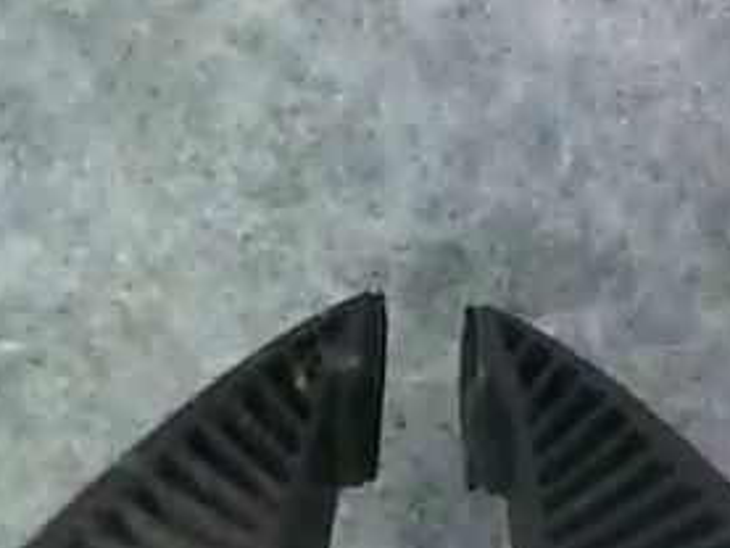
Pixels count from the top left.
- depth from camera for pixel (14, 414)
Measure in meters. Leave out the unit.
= 0.143
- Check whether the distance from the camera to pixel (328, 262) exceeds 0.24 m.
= no
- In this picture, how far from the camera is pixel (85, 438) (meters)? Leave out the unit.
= 0.142
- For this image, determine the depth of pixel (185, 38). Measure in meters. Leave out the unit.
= 0.143
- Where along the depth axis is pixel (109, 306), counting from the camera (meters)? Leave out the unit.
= 0.142
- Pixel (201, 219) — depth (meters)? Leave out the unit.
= 0.142
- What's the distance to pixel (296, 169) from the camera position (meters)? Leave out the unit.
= 0.142
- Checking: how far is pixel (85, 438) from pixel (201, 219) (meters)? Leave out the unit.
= 0.028
